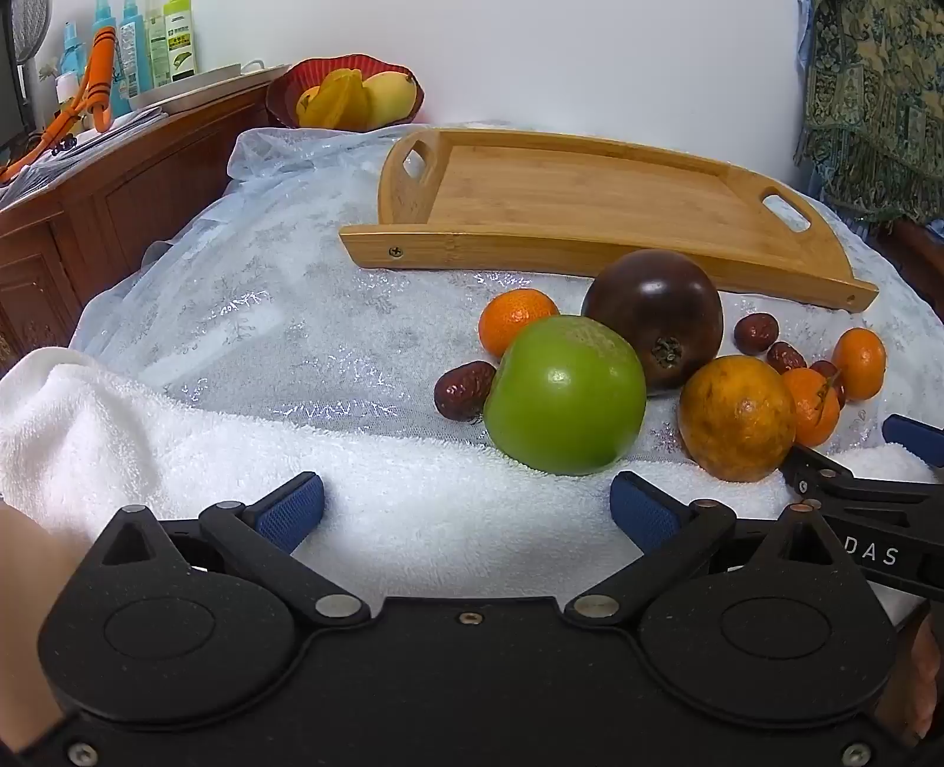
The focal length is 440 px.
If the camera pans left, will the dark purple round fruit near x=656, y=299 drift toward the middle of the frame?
no

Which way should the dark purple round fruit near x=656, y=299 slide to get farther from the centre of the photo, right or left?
right

